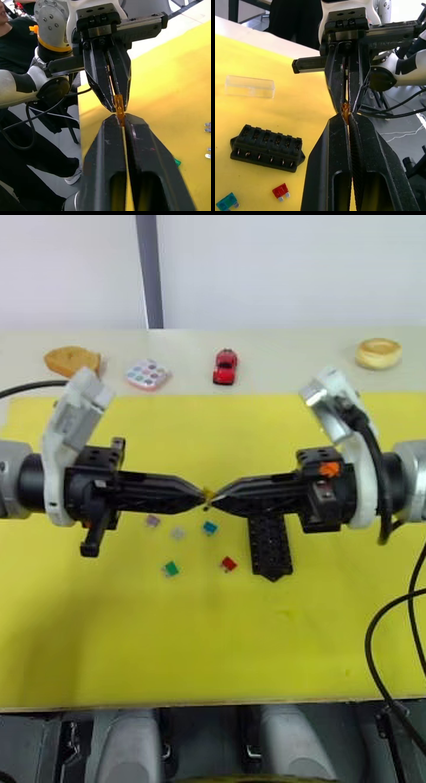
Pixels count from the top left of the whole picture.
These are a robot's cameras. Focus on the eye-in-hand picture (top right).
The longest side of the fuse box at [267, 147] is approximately 0.11 m.
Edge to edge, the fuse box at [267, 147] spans 0.05 m.
